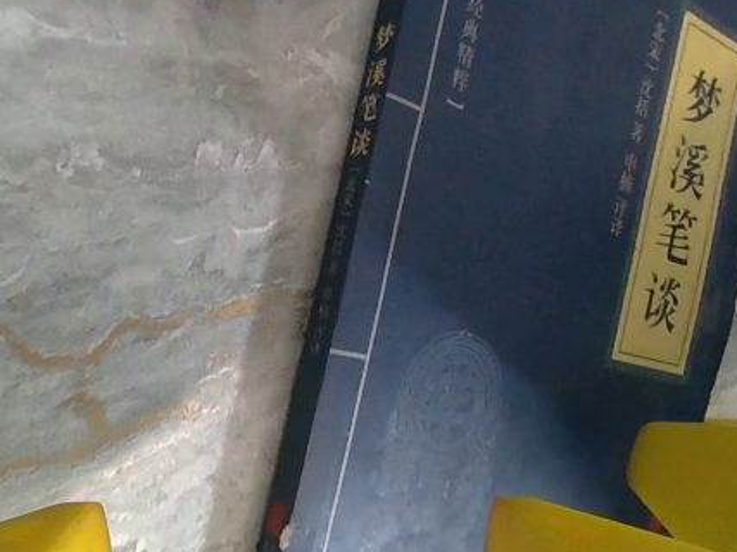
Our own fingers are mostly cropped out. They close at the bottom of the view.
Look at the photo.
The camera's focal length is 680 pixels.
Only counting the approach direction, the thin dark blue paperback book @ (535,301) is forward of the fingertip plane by 7.0 centimeters.
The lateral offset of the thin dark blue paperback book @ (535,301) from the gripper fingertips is 5.6 centimeters to the right.
